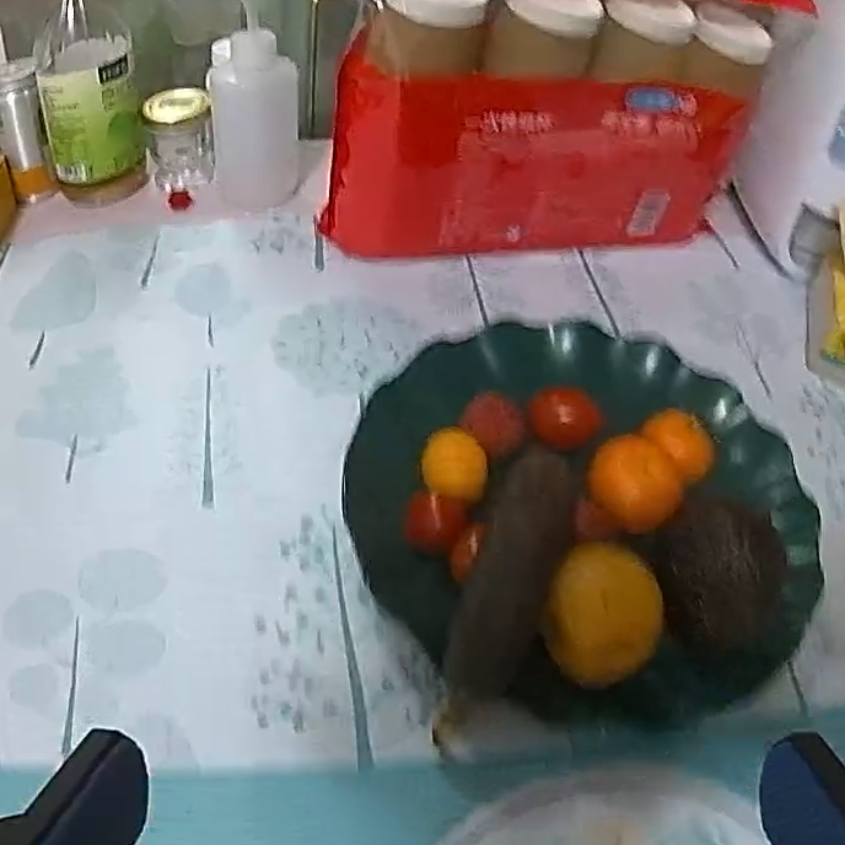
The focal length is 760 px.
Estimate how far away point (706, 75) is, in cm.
39.4
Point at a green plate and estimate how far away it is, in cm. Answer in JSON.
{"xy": [636, 380], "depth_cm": 41.7}
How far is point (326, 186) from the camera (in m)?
0.528
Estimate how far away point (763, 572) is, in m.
0.305
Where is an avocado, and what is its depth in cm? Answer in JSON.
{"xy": [719, 552], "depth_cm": 30.8}
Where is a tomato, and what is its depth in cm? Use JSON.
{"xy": [561, 413], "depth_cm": 37.6}
